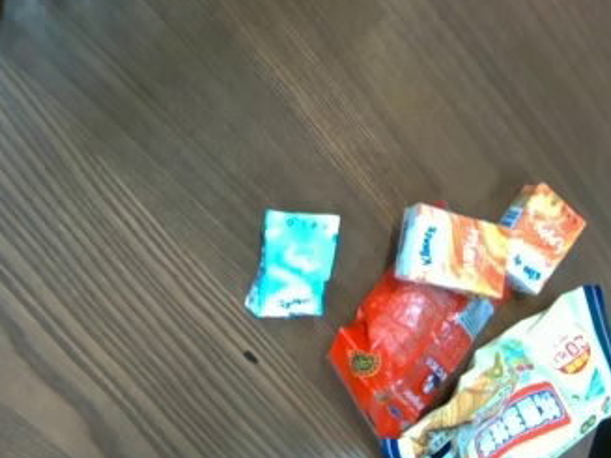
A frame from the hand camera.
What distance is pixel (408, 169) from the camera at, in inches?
18.1 in

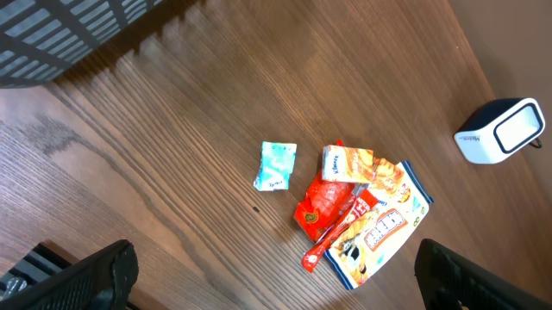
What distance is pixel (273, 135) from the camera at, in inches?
16.8 in

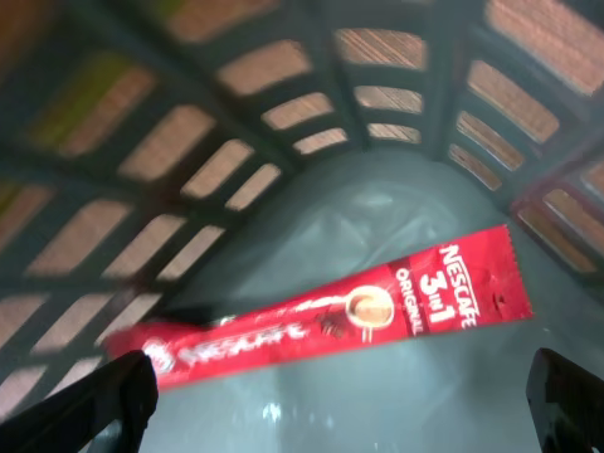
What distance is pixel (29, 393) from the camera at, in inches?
5.9 in

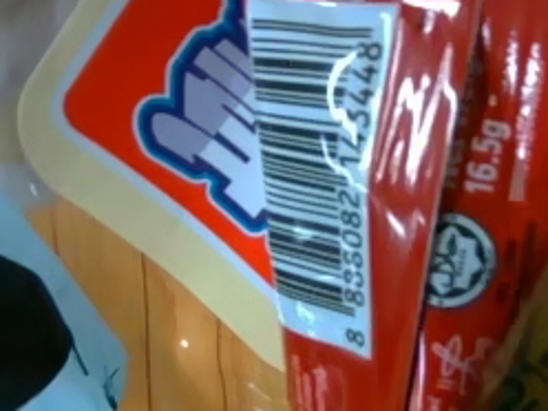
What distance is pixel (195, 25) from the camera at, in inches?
2.9 in

